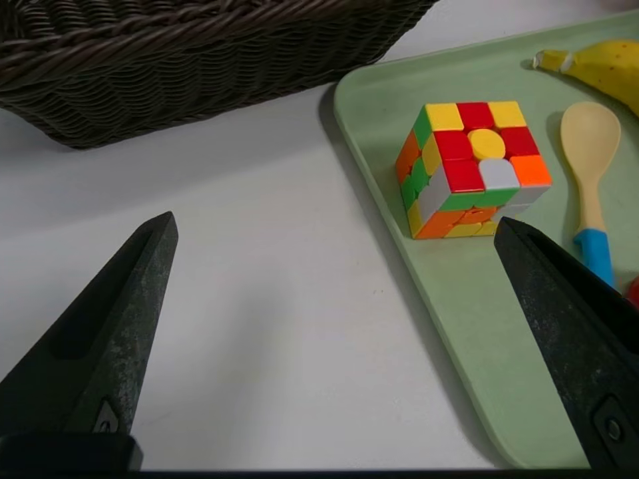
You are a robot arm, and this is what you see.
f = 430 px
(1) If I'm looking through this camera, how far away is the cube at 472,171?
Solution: 21.0 cm
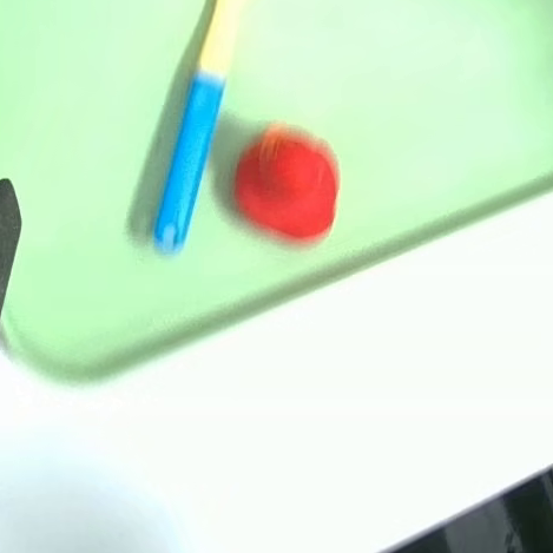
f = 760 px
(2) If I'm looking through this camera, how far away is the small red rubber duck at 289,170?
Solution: 31.6 cm
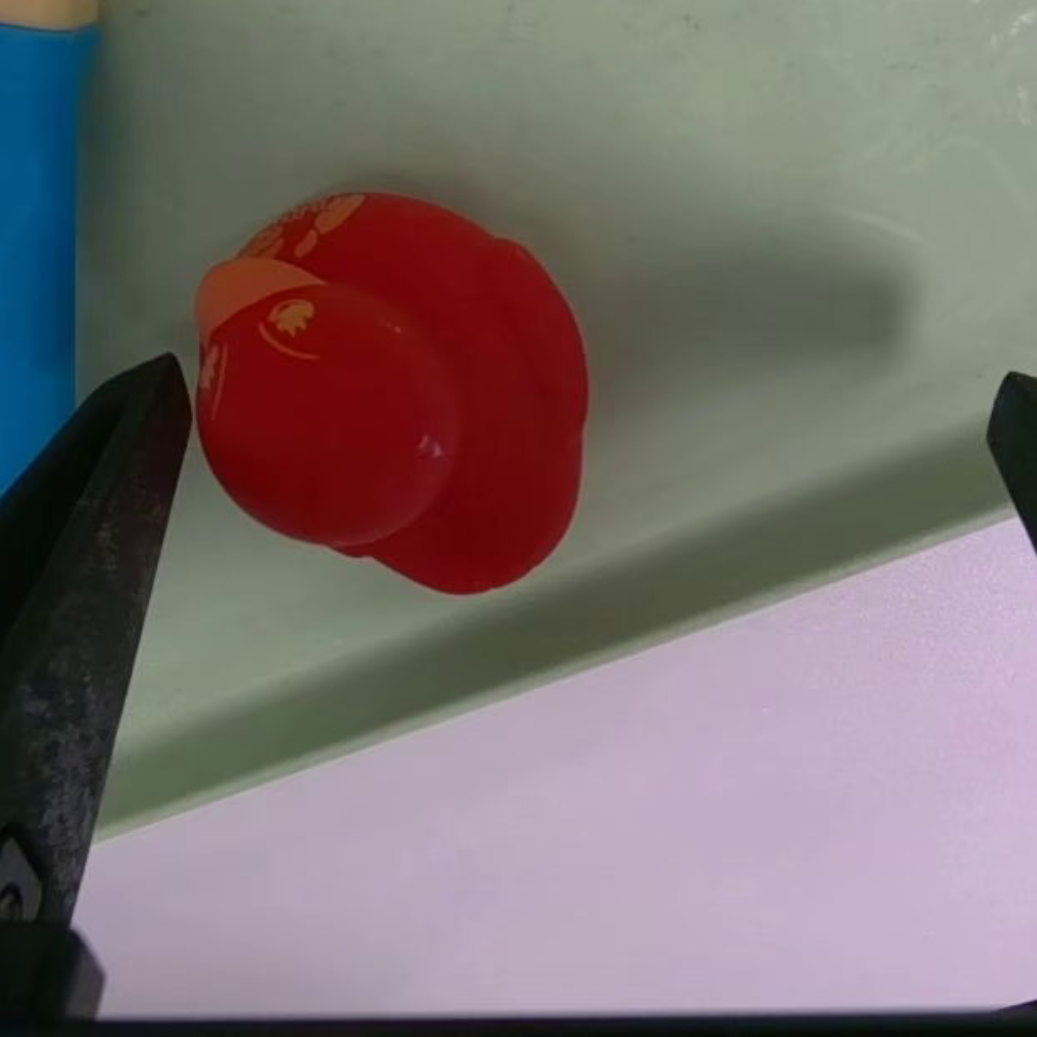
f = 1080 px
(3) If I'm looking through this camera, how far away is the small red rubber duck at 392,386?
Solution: 10.4 cm
